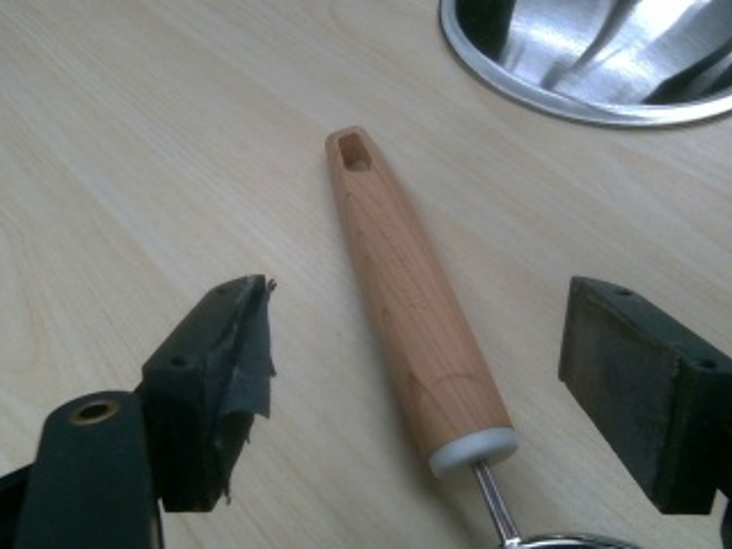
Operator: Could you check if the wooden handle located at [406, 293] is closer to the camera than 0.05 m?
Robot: No
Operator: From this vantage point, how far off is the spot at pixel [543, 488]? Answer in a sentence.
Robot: The z-distance from the camera to the spot at pixel [543, 488] is 0.124 m.
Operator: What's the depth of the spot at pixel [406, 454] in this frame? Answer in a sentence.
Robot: The camera sees the spot at pixel [406, 454] at a depth of 0.130 m.
